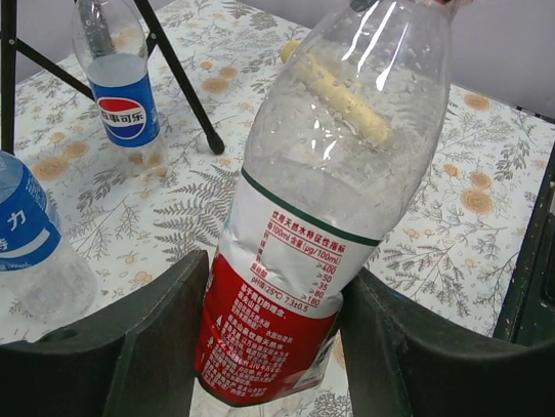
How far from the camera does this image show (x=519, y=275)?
0.441 metres

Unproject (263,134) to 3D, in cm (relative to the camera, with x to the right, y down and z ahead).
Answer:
(-0.4, -2.0, 11.2)

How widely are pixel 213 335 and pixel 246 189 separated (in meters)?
0.047

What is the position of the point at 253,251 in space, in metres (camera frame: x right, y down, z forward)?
(-0.007, 0.012, 0.113)

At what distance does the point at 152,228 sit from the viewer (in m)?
0.445

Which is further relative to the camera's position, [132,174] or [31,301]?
[132,174]

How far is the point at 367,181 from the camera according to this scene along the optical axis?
10.4cm

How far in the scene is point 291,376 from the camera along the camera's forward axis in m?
0.126

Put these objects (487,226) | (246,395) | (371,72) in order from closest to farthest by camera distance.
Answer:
(371,72) < (246,395) < (487,226)

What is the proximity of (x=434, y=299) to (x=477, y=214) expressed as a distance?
0.141m

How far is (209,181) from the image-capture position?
0.493 metres

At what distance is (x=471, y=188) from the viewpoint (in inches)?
20.36

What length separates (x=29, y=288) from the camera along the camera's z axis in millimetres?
320

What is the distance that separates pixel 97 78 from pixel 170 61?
97 millimetres

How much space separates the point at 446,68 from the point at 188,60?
60.9cm

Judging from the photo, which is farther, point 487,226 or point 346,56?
point 487,226

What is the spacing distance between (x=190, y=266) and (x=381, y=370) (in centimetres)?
6.6

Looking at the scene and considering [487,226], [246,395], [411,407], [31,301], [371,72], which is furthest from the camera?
[487,226]

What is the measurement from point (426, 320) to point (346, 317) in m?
0.051

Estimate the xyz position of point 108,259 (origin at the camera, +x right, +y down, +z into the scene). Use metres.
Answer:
(-0.177, 0.054, 0.417)

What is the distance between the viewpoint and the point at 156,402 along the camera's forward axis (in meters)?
0.092

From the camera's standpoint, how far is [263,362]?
4.73 inches

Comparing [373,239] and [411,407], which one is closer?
[411,407]
